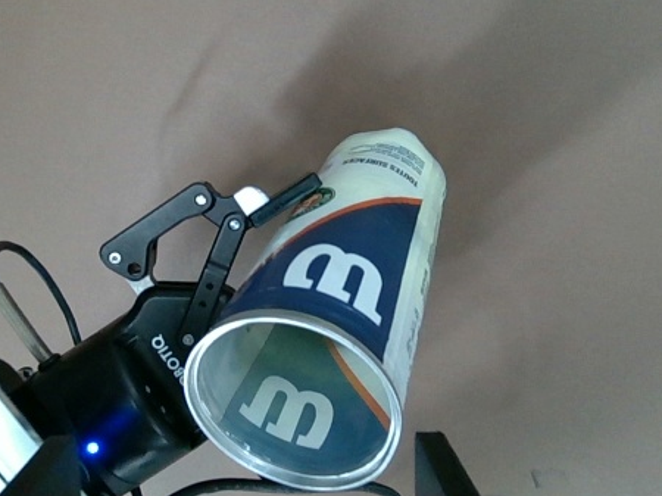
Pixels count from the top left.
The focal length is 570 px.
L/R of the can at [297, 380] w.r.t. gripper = Right
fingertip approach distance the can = 76 mm
